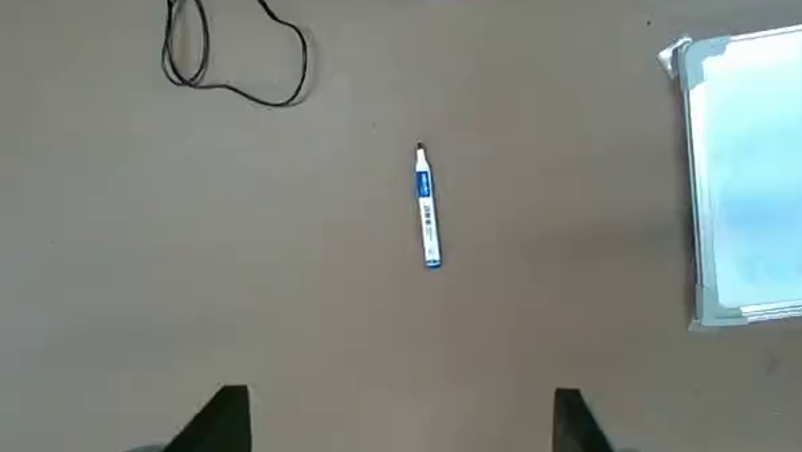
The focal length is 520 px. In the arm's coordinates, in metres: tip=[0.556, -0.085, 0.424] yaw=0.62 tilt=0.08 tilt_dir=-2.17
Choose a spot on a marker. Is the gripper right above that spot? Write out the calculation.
Marker: pixel (422, 168)
Going straight down, the gripper lands at: (461, 213)
Offset right in the picture ≈ -0.041 m
Offset up in the picture ≈ 0.049 m
Picture right, in the arm's axes = (cos(yaw), sin(yaw)) = (cos(0.62), sin(0.62)) = (0.814, 0.581)
Picture up, in the arm's axes = (-sin(yaw), cos(yaw)) = (-0.581, 0.814)
Move = offset right * picture right + offset up * picture up = -0.041 * (0.814, 0.581) + 0.049 * (-0.581, 0.814) = (-0.062, 0.016) m
New position = tip + move = (0.556, -0.085) + (-0.062, 0.016) = (0.494, -0.069) m
Distance to move = sqrt((-0.062)^2 + 0.016^2) = 0.064 m
Lined up (within 0.02 m)? 0.064 >= 0.02, so no
